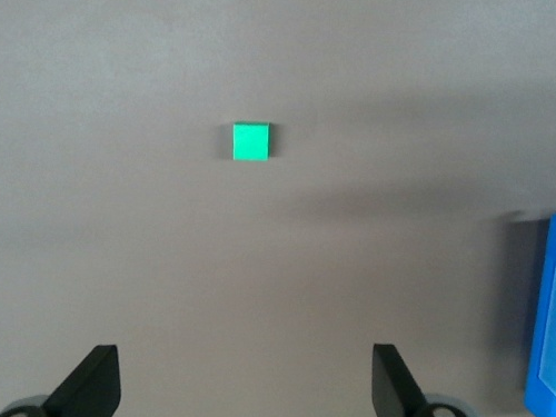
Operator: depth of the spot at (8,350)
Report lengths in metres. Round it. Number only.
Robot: 0.54
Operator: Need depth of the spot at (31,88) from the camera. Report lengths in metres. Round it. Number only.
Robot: 0.45
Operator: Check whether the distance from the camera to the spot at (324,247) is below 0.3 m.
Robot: No
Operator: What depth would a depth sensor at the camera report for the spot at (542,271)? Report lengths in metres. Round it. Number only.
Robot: 0.50
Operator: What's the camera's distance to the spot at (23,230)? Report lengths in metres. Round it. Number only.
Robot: 0.50
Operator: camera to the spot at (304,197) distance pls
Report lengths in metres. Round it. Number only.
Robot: 0.48
